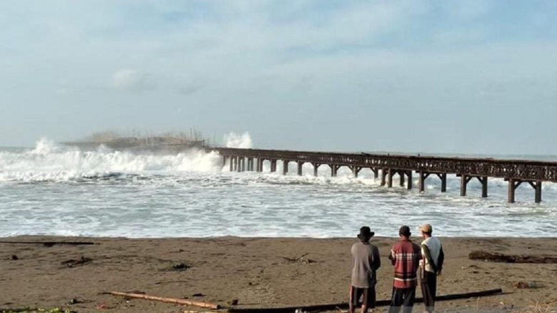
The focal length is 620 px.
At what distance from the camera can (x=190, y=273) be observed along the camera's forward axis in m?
13.3

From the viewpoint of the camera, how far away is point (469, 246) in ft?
57.2

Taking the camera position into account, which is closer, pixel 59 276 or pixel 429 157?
pixel 59 276

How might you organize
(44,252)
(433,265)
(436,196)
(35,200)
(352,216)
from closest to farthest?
(433,265)
(44,252)
(352,216)
(35,200)
(436,196)

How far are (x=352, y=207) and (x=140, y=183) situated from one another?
23269mm

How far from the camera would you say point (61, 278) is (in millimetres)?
12602

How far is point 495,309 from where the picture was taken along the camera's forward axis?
9.52 meters

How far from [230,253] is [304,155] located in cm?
4743

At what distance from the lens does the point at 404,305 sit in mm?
8766

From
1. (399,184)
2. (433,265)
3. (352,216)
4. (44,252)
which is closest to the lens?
(433,265)

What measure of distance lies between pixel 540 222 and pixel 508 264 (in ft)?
36.6

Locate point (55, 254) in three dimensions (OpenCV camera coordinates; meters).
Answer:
(-5.55, 2.44, 15.43)

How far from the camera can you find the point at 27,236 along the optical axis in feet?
60.8

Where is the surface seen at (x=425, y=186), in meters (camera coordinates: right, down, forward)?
(12.20, 2.50, 51.22)

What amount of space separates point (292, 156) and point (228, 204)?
1402 inches

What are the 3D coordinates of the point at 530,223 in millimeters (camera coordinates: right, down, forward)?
(9816, 2601, 24078)

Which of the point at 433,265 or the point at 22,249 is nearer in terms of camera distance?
the point at 433,265

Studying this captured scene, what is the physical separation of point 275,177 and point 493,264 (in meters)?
45.5

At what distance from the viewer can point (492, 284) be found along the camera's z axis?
1185 centimetres

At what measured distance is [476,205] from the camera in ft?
105

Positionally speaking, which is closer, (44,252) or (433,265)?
(433,265)

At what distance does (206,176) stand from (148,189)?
21384 mm

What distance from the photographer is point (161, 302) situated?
1041 centimetres
